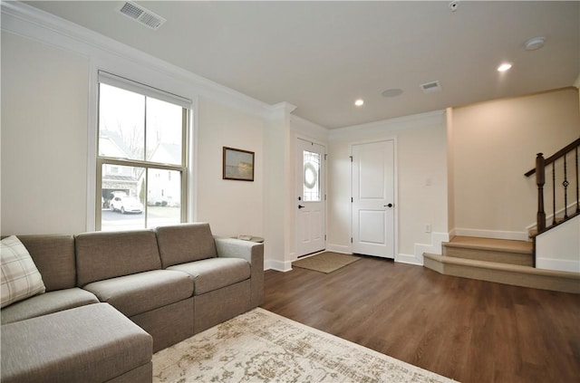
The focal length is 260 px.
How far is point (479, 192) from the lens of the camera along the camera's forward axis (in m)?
4.65

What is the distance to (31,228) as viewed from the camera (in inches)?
81.0

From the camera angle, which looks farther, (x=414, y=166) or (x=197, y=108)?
(x=414, y=166)

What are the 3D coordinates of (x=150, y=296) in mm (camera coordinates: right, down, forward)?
(-984, 744, 1853)

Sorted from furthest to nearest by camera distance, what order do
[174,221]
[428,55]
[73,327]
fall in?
[174,221], [428,55], [73,327]

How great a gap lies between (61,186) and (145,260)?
3.05 ft

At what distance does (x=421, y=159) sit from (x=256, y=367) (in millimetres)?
4074

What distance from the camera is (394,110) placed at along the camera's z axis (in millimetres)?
4277

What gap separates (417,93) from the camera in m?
3.55

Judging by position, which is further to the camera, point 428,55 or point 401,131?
point 401,131

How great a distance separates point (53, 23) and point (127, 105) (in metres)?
0.77

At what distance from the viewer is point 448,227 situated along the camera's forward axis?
420 centimetres

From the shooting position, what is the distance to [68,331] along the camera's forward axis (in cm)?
124

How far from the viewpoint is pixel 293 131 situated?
183 inches

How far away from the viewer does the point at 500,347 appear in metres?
1.96

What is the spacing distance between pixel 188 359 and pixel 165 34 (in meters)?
2.62

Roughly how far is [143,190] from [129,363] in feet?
6.38

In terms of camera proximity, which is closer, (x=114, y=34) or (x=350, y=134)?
(x=114, y=34)

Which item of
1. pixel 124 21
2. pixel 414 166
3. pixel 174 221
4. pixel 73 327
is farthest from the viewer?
pixel 414 166

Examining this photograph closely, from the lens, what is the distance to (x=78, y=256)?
1988 millimetres

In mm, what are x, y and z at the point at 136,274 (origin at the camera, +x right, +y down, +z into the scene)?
(-1264, 686, 2154)

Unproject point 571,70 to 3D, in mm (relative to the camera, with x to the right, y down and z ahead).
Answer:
(3115, -1344, 2898)

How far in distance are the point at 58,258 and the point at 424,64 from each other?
371 centimetres
